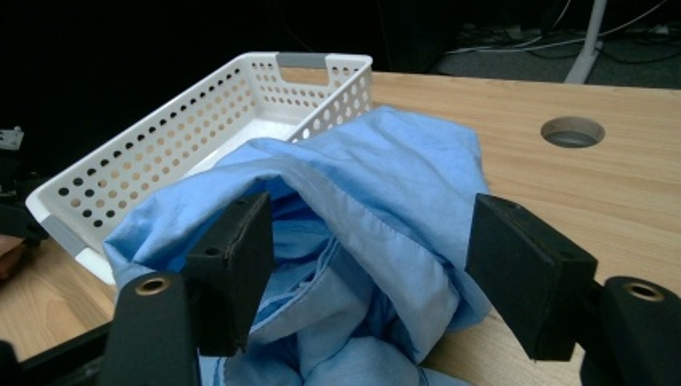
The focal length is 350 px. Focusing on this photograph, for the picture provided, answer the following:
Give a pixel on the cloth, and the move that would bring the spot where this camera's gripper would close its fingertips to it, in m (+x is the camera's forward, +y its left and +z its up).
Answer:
(386,185), offset (0.047, -0.012, 0.010)

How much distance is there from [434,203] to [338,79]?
25.9cm

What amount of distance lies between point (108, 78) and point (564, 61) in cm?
174.0

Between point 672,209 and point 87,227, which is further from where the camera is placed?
point 87,227

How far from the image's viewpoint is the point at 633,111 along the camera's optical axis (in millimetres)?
318

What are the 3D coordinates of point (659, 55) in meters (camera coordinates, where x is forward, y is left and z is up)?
(1.364, -1.253, 0.538)

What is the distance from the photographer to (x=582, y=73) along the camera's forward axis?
1364mm

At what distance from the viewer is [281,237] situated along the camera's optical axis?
165 mm

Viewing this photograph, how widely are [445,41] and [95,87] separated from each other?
1.505 metres

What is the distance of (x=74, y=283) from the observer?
1.120 feet

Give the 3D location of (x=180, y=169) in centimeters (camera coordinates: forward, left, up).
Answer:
(42.2, 19.3, 2.8)

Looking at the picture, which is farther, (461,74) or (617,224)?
(461,74)

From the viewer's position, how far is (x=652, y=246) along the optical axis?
0.740 feet

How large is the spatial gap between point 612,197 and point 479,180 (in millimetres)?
146

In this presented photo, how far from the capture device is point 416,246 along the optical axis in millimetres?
154

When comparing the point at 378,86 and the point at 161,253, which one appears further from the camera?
the point at 378,86

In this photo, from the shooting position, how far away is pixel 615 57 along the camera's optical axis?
142.6 centimetres

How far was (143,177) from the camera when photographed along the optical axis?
1.280 ft
